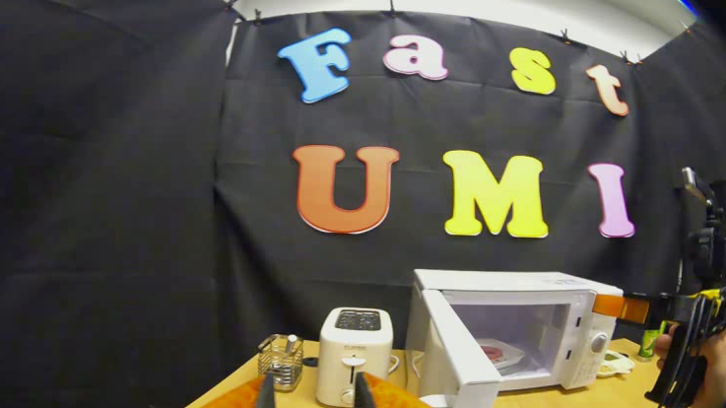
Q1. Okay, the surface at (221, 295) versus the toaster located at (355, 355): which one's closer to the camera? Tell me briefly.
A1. The toaster located at (355, 355), by the look of it.

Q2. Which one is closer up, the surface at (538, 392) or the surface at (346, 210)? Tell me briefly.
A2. That would be the surface at (538, 392).

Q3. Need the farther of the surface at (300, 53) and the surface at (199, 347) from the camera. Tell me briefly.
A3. I think the surface at (300, 53).

